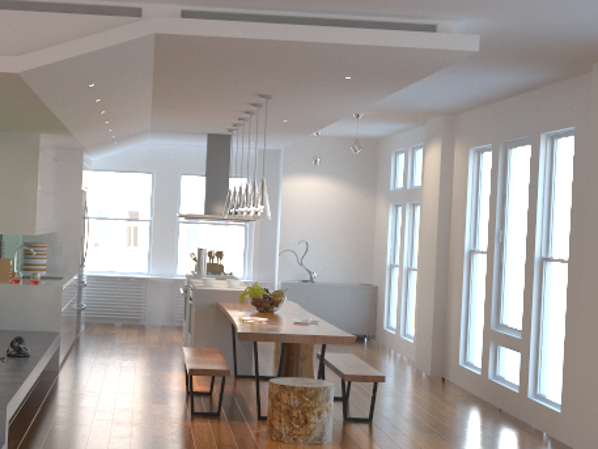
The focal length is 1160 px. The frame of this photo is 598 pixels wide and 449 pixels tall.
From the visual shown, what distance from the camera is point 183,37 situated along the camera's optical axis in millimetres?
6424

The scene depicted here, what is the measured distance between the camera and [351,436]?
8.43 meters

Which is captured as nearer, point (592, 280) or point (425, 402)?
point (592, 280)

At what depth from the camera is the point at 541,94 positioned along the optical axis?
9.54 m

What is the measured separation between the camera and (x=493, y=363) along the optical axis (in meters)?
10.6

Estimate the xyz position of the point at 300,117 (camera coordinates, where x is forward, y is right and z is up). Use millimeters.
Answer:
(11015, 7, 1015)

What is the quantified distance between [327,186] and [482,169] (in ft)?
15.3

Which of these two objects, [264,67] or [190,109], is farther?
[190,109]

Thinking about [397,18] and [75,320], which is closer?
[397,18]

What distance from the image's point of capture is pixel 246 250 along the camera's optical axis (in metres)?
16.4

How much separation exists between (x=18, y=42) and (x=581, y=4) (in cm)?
300

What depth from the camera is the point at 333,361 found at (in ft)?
31.7

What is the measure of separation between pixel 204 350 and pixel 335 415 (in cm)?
139

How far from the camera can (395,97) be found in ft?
35.0

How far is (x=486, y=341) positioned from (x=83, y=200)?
17.5 feet

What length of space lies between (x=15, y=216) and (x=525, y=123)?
478cm

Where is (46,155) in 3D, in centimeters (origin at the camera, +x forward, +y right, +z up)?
(1195, -263, 72)

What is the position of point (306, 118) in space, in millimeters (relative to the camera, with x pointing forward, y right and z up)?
(11126, 70, 1012)

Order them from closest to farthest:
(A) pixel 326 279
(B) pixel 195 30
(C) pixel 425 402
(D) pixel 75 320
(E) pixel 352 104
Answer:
(B) pixel 195 30 < (E) pixel 352 104 < (C) pixel 425 402 < (D) pixel 75 320 < (A) pixel 326 279

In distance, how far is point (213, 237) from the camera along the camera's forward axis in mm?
16376

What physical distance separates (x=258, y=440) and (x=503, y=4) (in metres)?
3.55

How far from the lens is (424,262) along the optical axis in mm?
12610

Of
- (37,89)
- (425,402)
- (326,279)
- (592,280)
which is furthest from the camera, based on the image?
(326,279)
